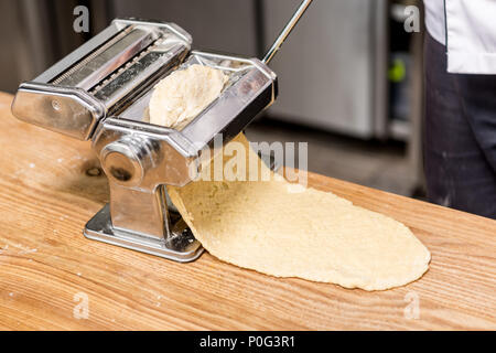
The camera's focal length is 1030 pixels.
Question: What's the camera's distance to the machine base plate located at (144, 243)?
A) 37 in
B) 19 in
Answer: A)

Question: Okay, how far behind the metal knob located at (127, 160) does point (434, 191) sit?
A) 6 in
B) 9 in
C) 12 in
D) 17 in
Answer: C)

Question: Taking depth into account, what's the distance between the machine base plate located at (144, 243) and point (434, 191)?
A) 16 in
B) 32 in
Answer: A)

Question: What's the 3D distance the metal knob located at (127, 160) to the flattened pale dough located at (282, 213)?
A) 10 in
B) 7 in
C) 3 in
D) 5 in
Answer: B)

